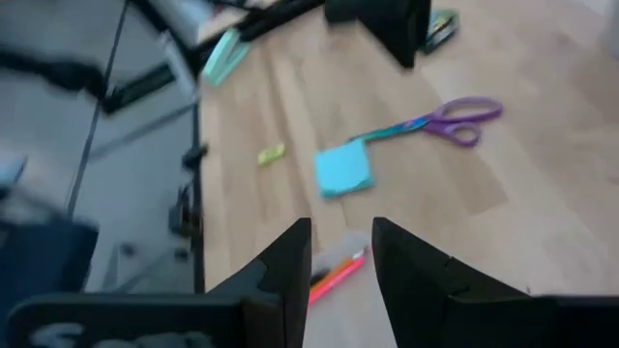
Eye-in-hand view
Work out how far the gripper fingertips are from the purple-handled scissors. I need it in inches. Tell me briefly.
approx 14.8 inches
